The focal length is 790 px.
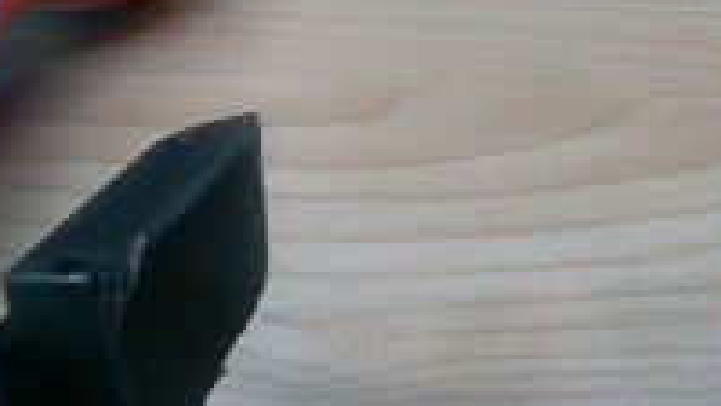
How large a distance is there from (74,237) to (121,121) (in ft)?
0.41

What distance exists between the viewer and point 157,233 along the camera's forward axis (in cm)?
7.3

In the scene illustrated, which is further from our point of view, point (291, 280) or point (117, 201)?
point (291, 280)

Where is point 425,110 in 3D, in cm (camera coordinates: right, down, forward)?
(1.6, -2.2, 18.3)

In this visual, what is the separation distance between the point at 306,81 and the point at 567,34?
0.07 meters

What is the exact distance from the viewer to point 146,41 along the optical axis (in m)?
0.21

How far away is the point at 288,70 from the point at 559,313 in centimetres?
9.4

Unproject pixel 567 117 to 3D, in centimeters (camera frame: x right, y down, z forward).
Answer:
(4.8, -2.0, 17.6)

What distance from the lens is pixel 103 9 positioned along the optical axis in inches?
8.83

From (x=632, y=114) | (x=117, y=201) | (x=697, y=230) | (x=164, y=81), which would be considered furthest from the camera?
(x=164, y=81)

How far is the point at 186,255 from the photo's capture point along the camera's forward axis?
0.08 meters

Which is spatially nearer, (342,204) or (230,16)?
(342,204)

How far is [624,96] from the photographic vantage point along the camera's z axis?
17.9 centimetres

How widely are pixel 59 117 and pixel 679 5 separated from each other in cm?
15.9

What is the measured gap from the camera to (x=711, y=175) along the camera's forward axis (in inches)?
6.29

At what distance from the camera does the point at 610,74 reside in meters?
0.18

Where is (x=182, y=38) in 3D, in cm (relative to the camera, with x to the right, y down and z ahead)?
(-4.5, -4.3, 21.1)

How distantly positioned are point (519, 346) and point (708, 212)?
50mm

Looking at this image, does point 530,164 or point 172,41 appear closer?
point 530,164

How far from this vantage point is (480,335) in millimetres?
142

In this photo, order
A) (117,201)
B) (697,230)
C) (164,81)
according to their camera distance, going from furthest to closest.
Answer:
(164,81) → (697,230) → (117,201)

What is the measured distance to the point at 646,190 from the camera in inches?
6.28
